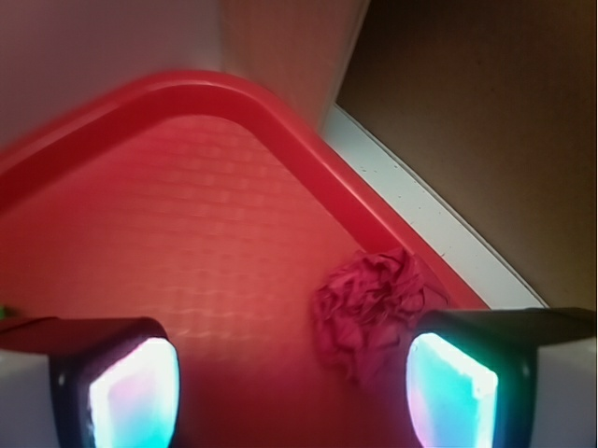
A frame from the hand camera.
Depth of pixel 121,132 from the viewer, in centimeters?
It's about 14.5 centimeters away.
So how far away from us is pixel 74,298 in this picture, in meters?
Roughly 0.118 meters.
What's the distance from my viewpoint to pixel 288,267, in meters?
Depth: 0.133 meters.
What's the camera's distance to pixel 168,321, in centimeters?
Estimated at 11.9 centimeters.
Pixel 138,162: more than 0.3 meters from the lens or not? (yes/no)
no
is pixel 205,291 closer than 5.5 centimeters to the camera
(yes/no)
no
